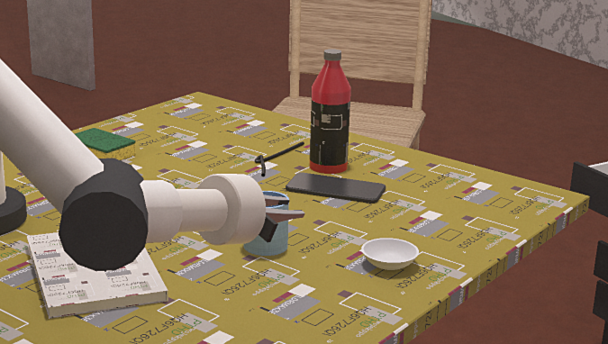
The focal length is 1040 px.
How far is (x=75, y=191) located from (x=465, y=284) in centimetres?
66.9

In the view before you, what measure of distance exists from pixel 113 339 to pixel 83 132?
0.705 metres

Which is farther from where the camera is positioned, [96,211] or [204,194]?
[204,194]

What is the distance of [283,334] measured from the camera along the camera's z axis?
50.98 inches

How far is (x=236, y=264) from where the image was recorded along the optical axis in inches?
58.09

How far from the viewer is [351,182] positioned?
5.779 feet

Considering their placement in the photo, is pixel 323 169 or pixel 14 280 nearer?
pixel 14 280

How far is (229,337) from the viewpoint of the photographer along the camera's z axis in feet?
4.216

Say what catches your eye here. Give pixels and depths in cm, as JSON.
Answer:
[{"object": "bowl", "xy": [389, 253], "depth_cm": 151.0}, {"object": "sponge", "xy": [107, 144], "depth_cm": 184.4}, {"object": "book", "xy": [90, 286], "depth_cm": 136.5}, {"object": "bottle", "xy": [330, 117], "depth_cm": 178.1}]

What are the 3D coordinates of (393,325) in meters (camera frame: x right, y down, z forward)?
(0.114, 0.196, 1.324)

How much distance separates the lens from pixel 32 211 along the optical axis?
163.1 cm

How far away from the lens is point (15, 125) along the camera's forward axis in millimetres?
982

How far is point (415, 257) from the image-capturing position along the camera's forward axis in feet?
4.796

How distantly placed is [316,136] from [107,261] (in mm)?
885

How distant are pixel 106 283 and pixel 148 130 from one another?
0.676 meters

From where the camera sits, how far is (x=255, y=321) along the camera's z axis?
1.325 metres

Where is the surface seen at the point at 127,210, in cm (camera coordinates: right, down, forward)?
(-15.9, 3.5, 93.8)
